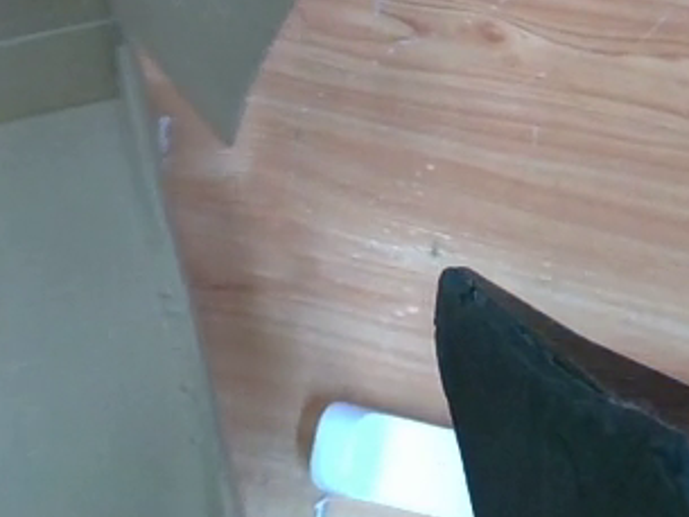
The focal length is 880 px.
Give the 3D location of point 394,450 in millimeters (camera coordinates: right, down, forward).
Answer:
(15, 63, 305)

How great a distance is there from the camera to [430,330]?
0.33 m

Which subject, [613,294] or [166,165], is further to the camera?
[613,294]

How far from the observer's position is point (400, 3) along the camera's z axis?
343 millimetres

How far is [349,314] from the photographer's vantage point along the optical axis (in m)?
0.33

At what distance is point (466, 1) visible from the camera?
1.142ft

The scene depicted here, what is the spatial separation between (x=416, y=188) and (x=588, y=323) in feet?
0.26

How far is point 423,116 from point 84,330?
15.1 centimetres

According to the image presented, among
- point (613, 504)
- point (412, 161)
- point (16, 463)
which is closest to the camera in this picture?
point (613, 504)

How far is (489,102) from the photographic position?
0.35 metres

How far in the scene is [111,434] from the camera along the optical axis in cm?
31.1

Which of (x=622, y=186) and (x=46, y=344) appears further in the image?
(x=622, y=186)

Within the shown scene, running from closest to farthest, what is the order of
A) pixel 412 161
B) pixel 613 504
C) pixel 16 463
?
pixel 613 504 → pixel 16 463 → pixel 412 161

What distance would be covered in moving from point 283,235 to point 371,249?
0.03 m

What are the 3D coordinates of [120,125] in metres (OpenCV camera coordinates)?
(-0.084, -0.050, 0.319)

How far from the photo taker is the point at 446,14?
34.6 centimetres

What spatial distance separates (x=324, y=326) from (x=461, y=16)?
133mm

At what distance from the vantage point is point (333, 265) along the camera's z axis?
1.082ft

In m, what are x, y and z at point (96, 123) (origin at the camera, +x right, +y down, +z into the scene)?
(-0.093, -0.051, 0.318)

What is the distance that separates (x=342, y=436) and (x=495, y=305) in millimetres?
182

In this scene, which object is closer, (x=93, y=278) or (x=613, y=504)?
(x=613, y=504)

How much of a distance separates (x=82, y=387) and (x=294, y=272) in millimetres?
87

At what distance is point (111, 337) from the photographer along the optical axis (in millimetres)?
313
